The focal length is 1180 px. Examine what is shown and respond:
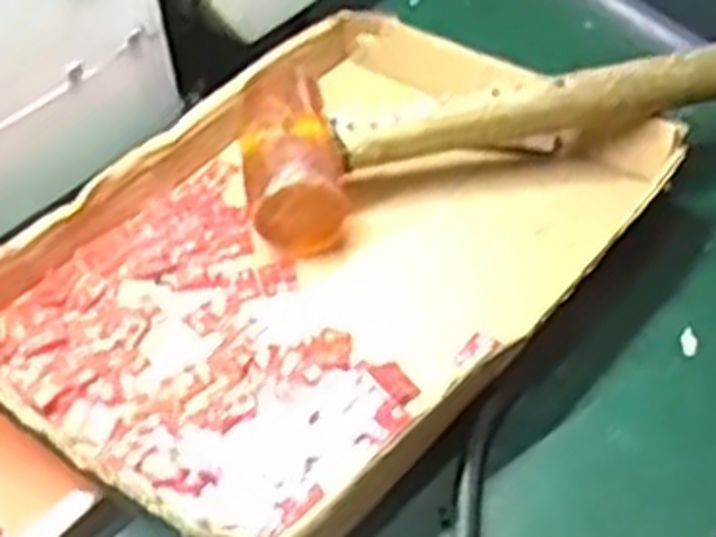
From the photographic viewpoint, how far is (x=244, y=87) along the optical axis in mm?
632

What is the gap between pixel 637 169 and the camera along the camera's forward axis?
24.00 inches

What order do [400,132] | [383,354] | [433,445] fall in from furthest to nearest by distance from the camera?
[400,132] → [383,354] → [433,445]

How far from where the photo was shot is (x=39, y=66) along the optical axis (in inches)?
23.21

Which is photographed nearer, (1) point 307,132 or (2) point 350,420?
(2) point 350,420

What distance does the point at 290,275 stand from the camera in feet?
1.934

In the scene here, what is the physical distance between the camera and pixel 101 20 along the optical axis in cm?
61.2

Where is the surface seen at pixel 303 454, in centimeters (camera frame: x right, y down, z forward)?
(-2.3, 8.0, 50.7)

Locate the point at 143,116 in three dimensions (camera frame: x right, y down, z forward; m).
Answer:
(-0.118, -0.084, 0.651)

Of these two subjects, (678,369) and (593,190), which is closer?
(678,369)

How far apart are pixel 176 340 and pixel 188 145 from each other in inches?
5.01

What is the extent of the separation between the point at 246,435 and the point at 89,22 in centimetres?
23.8

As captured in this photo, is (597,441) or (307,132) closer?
(597,441)

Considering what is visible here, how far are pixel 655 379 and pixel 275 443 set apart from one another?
17.5cm

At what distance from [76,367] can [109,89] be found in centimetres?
16.4

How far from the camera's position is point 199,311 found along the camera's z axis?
0.575 meters

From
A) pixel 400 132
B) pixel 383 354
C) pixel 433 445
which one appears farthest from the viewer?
pixel 400 132

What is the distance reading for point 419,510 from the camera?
0.491 meters

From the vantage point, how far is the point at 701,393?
52.4 centimetres

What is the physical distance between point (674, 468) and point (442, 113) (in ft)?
0.701

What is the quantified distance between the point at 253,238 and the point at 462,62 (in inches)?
6.48

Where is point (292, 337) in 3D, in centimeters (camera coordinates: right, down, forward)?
(-3.1, 3.2, 55.5)

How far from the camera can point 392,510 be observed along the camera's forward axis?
19.25 inches
